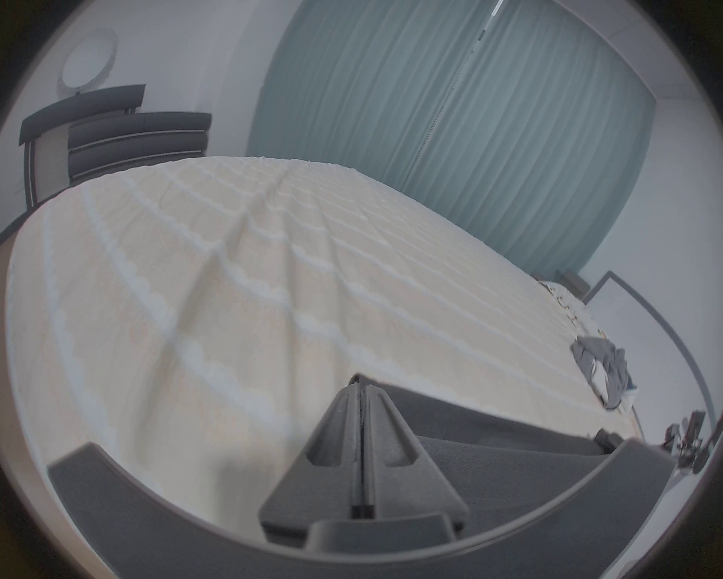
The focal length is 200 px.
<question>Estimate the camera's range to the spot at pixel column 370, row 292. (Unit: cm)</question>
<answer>About 21.7 centimeters</answer>
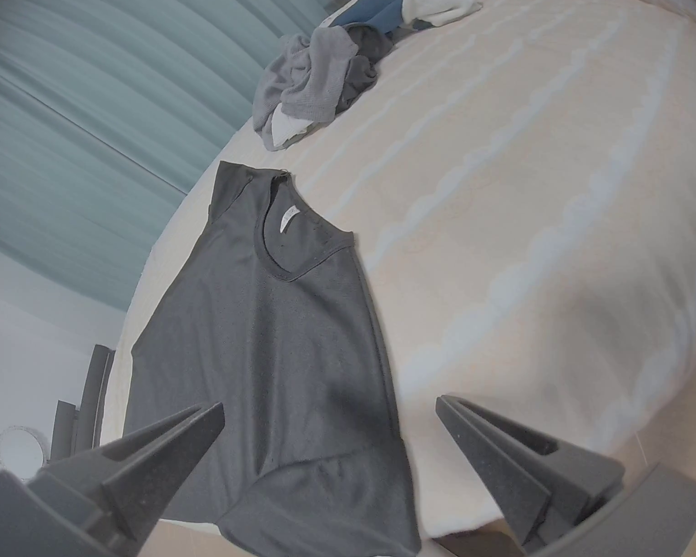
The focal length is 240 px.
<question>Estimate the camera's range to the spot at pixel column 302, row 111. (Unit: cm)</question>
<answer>About 29.1 centimeters</answer>
